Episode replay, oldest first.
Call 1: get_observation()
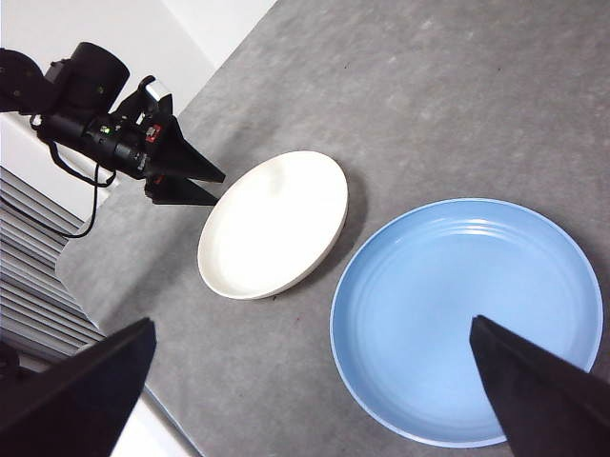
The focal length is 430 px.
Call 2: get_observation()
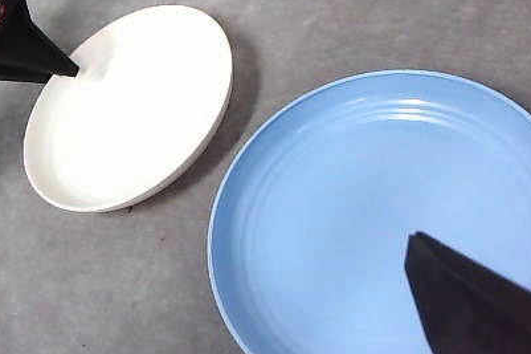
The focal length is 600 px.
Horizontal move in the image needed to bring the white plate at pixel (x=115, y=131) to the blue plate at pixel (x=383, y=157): right.
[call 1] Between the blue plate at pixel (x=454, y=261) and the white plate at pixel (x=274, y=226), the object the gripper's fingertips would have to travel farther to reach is the white plate.
